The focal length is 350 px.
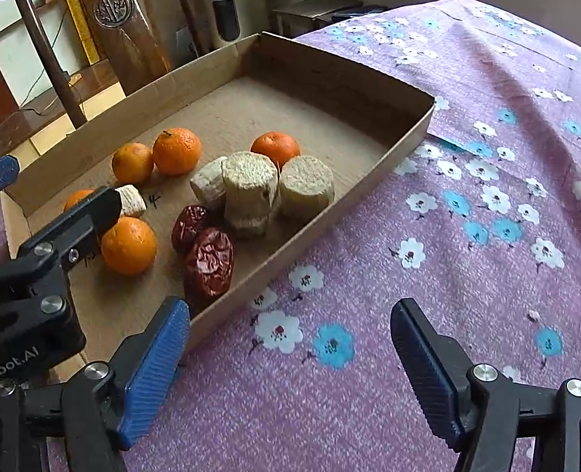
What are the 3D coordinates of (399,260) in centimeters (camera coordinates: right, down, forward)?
(6.5, 1.5, 20.0)

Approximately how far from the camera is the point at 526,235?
0.196m

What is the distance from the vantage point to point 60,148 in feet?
0.783

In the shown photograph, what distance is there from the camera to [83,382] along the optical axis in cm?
6.7

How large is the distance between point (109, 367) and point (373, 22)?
504 mm

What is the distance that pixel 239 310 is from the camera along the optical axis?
0.191m

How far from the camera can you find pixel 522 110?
266 mm

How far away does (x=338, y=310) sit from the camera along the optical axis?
0.185 meters

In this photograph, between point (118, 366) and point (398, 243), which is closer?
point (118, 366)

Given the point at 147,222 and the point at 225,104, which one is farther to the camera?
the point at 225,104

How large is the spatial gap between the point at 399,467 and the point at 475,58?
0.433 meters

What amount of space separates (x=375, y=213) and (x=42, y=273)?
0.192 m

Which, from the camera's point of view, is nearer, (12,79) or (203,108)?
(203,108)

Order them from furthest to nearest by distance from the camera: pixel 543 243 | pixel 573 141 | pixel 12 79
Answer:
pixel 12 79 → pixel 573 141 → pixel 543 243

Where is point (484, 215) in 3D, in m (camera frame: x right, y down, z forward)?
(0.133, -0.012, 0.211)

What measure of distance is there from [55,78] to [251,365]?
2.358 ft

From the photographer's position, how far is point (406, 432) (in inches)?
5.54

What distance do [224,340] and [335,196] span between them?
11.8cm

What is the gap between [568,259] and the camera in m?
0.179

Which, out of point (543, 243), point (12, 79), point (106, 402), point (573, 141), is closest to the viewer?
point (106, 402)

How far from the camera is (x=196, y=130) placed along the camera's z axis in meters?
0.281

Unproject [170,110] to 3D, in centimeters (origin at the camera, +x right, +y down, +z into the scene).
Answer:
(-11.5, -11.8, 29.9)

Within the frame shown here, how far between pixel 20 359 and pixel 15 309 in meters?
0.016
